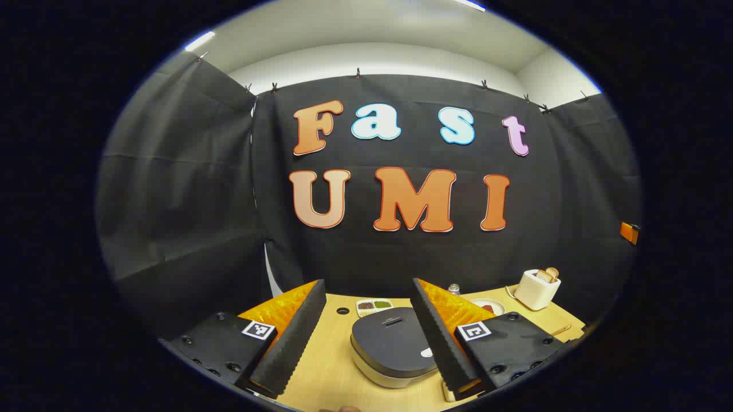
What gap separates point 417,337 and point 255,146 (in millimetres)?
1188

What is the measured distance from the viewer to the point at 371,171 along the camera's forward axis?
787 millimetres

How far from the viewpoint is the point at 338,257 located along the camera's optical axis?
86.0cm

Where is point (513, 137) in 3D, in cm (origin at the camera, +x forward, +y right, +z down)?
(68.9, 81.0, -44.7)

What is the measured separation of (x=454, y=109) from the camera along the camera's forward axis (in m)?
0.718

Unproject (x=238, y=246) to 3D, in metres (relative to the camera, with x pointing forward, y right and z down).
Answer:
(0.697, -0.608, 0.208)

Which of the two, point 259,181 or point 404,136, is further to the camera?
point 259,181

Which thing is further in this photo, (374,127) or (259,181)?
(259,181)

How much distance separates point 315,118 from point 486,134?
0.880 meters

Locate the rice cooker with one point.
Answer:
(391, 348)

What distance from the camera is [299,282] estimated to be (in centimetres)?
101.0

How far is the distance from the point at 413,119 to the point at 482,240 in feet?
2.381

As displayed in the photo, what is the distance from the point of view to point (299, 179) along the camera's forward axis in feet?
2.813

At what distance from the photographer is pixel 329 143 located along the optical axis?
81.2 cm

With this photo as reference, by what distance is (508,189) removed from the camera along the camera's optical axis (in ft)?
2.317

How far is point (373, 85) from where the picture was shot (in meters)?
0.769

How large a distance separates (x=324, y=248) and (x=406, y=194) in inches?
19.28
